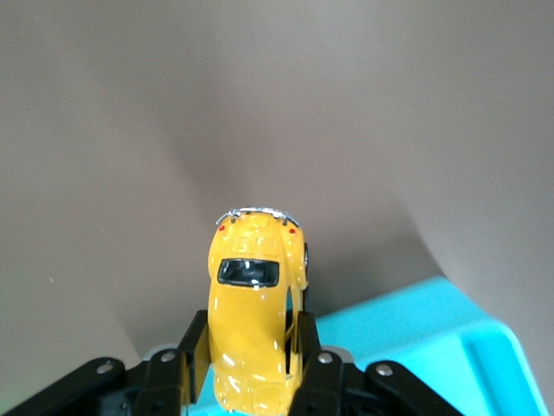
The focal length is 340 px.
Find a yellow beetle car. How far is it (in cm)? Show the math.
Position in the image: (258, 250)
Endpoints: (209, 310), (297, 312)
Apparent size = √((297 − 209)² + (312 − 310)²) = 88 px
Real size ≈ 4.0 cm
Distance from the camera = focal length × real size ÷ apparent size = 340 × 4.0 ÷ 88 = 15.5 cm
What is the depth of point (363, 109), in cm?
29.3
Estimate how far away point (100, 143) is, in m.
0.333
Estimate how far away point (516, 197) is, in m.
0.290
